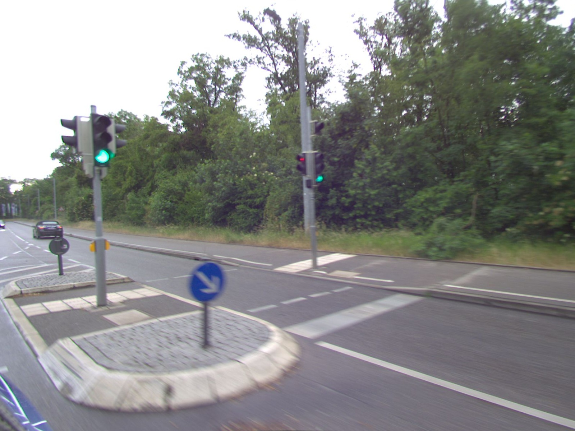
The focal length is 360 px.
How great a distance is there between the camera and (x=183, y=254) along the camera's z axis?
47.5 feet

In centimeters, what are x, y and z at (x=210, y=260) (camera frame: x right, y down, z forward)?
(-264, 151, 1226)

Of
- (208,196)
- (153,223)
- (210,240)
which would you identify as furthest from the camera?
(153,223)

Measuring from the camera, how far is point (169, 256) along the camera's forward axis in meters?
14.6

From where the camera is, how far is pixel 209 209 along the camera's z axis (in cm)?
2266

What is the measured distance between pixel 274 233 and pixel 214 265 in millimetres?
3663

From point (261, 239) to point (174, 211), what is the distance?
11.5m

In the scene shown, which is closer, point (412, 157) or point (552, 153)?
point (552, 153)

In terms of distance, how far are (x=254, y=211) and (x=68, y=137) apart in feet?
43.3

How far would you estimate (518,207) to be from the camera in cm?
1069

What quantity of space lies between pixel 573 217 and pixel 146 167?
3969cm

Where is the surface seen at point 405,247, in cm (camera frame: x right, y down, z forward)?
(361, 94, 1092)

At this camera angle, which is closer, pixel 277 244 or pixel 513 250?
pixel 513 250

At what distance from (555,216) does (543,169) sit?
1.38m

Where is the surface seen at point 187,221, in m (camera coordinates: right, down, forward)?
(-7.03, 0.43, 25.22)

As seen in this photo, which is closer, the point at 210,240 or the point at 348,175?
the point at 348,175

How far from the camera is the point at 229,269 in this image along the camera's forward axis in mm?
10863

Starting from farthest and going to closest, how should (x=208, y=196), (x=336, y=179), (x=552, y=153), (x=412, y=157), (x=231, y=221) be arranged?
1. (x=208, y=196)
2. (x=231, y=221)
3. (x=336, y=179)
4. (x=412, y=157)
5. (x=552, y=153)

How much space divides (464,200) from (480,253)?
483 centimetres

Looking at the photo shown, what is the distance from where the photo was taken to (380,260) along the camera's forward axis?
33.9 feet

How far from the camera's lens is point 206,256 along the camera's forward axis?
43.7 feet

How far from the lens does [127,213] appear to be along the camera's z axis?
34740 millimetres

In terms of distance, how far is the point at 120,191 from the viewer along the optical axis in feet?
129
